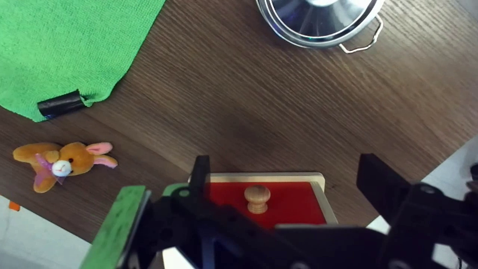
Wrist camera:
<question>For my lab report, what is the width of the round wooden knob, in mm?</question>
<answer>approximately 20 mm</answer>
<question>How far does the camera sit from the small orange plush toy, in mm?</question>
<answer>approximately 276 mm</answer>
